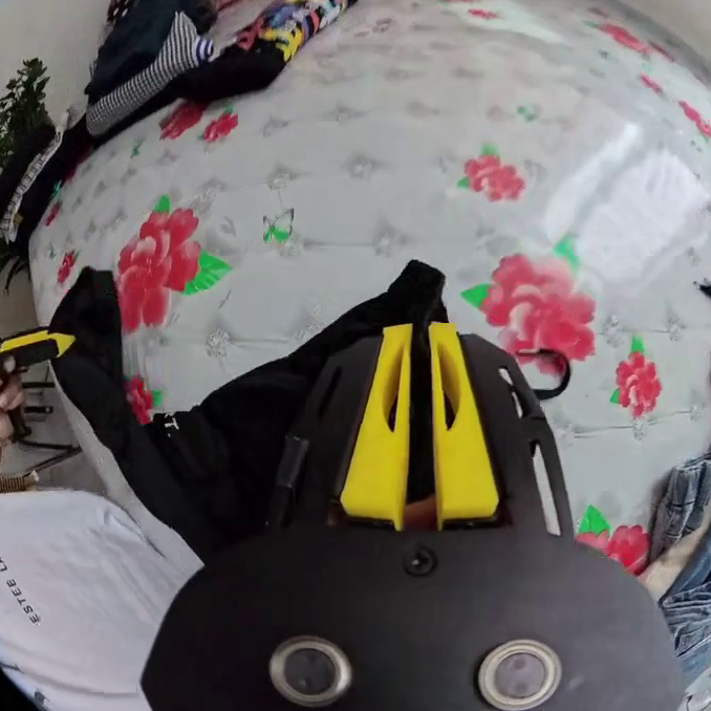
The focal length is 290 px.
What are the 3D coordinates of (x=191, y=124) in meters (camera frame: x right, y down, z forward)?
(-0.305, -0.382, 0.376)

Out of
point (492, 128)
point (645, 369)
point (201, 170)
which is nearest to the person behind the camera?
point (645, 369)

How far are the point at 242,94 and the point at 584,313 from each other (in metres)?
0.596

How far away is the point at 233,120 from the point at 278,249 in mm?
278

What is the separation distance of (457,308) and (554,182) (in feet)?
0.663

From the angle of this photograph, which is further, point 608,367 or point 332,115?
point 332,115

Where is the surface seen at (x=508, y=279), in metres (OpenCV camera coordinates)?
(0.144, -0.072, 0.249)

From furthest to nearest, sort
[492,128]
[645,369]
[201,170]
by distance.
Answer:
[201,170]
[492,128]
[645,369]

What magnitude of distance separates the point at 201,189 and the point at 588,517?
23.63 inches

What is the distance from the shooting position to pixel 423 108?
29.0cm

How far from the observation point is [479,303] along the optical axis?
252 millimetres

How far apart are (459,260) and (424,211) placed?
0.216 feet

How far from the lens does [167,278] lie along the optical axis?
0.325 metres

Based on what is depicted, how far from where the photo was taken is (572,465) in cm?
22.0

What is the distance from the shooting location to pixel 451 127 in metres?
0.279

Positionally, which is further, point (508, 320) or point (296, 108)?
point (296, 108)

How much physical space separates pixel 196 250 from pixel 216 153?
162 mm

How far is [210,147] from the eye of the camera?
1.152ft

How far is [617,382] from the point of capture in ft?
0.713

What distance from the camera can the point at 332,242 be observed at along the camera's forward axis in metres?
0.287

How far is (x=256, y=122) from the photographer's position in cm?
34.0

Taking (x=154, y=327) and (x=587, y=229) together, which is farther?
(x=154, y=327)

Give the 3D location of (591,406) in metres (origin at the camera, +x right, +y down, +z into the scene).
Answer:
(0.224, 0.054, 0.221)
